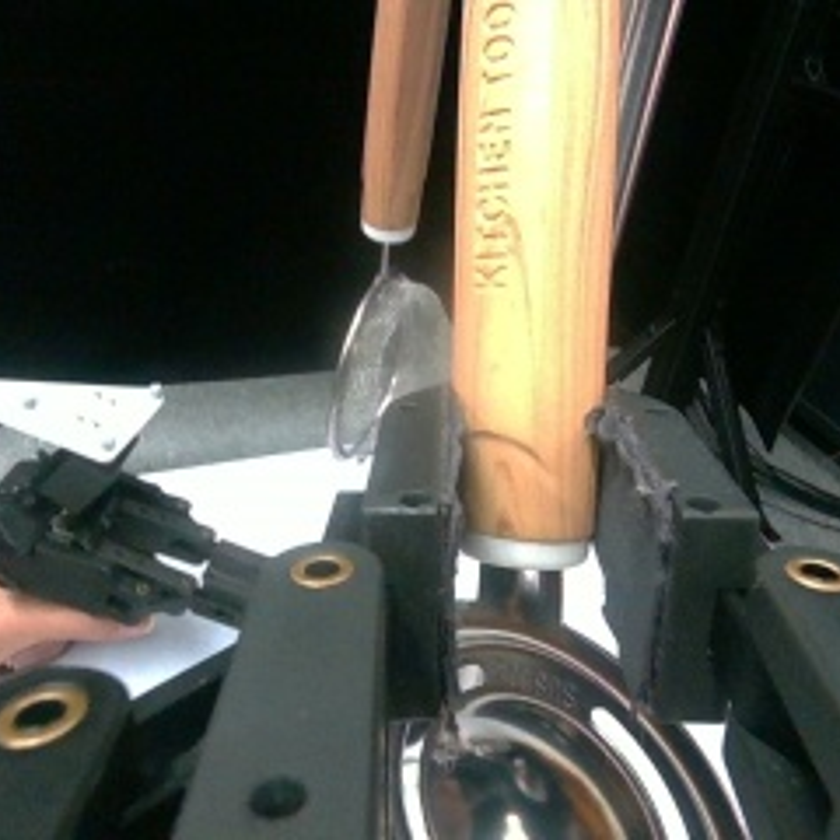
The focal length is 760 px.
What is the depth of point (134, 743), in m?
0.060
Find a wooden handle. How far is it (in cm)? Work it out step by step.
Pixel: (537, 131)
Endpoints: (457, 279), (607, 285)
Size in the image = √((607 − 457)² + (285 − 279)²) = 150 px
Actual size ≈ 2.1 cm
Depth = focal length × actual size / size in the image = 760 × 2.1 / 150 = 10.6 cm
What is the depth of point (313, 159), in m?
1.219
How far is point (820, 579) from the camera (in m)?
0.071
